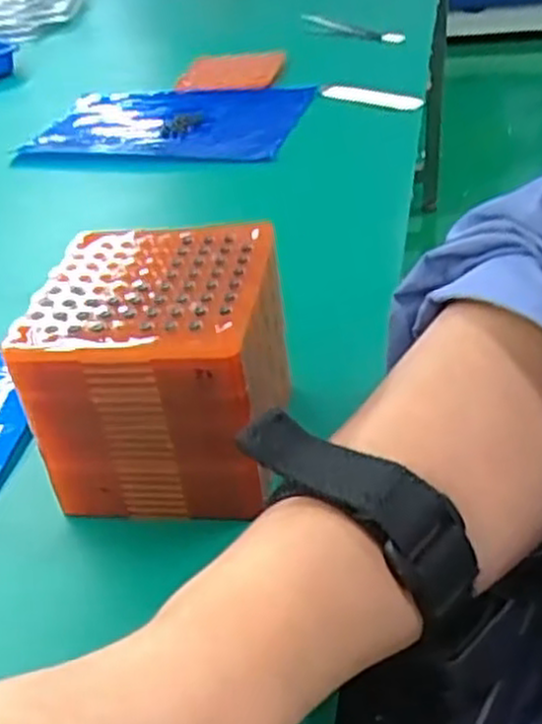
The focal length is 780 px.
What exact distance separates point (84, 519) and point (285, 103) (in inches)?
18.63

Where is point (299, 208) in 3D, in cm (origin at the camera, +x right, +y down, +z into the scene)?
(2.2, -12.0, 63.8)

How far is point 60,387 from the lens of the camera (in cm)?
26.6

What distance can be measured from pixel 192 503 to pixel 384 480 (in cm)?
10.0

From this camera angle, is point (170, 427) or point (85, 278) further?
point (85, 278)

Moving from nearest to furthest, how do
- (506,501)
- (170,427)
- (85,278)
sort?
(506,501)
(170,427)
(85,278)

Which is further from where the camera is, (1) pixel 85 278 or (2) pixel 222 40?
(2) pixel 222 40

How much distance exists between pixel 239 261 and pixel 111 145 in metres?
0.374

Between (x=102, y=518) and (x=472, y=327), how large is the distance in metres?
0.155

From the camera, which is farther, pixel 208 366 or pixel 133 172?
pixel 133 172

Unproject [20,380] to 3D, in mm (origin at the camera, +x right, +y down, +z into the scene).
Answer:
(-87, 6, 267)

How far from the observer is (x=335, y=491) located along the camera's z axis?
209mm

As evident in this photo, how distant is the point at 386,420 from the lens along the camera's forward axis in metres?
0.240

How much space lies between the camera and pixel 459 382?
9.80 inches

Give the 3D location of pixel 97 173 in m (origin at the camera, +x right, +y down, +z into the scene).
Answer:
(-0.133, -0.142, 0.608)

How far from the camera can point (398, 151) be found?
25.02 inches

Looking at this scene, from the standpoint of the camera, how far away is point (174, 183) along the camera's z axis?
0.588 meters

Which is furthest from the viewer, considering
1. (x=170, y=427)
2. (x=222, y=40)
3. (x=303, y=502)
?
(x=222, y=40)

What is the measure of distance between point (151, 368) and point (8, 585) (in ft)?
0.333

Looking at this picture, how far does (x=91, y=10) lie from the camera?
3.322ft

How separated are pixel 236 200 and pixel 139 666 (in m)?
0.485

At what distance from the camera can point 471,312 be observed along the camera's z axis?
268 millimetres

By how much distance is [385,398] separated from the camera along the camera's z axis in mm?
249
